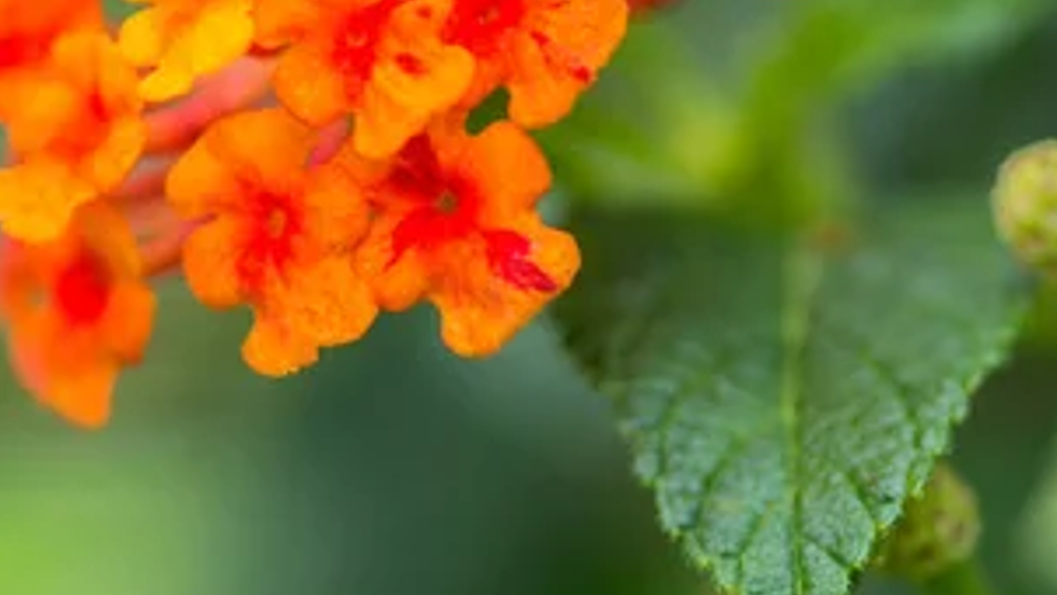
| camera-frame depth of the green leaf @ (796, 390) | 14.1 centimetres |
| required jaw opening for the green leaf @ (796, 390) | 1.5 centimetres |
